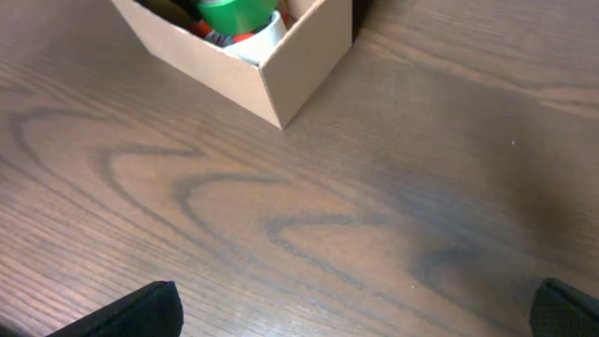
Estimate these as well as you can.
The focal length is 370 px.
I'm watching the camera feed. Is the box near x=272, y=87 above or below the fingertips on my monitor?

Above.

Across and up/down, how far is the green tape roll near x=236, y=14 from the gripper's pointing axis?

Left by 4.3 inches, then up by 2.5 inches.

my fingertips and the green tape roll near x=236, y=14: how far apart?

12.6 inches.

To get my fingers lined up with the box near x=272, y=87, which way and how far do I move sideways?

Left by 2.8 inches.

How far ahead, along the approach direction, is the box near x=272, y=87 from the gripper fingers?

9.7 inches.

